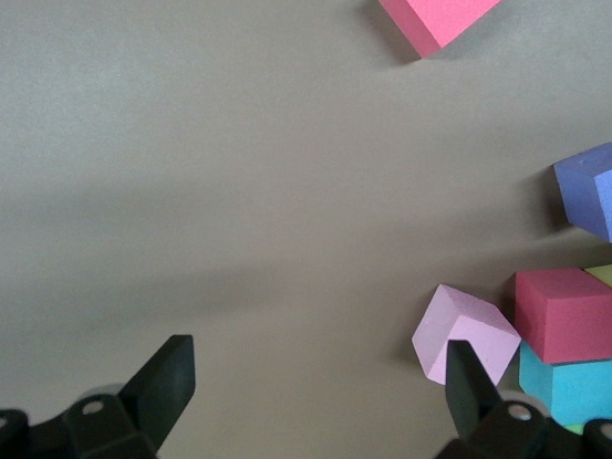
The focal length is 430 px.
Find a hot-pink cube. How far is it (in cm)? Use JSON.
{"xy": [567, 309], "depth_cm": 34.9}
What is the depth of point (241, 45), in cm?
34.6
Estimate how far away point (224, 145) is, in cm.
36.1
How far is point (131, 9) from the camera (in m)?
0.335
